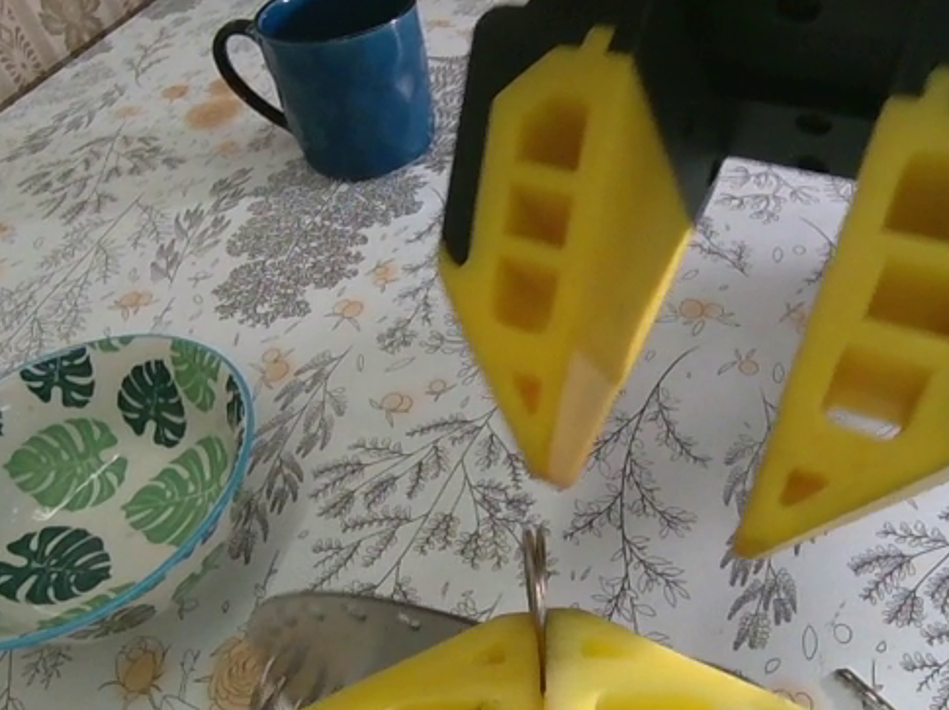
Input: If this photo were flipped horizontally, would the blue mug appear on the right or left side of the gripper?
Output: right
Input: Would at least one of these be false in the camera view: 'the blue mug is right of the gripper', 'the gripper is left of the blue mug'?
Output: yes
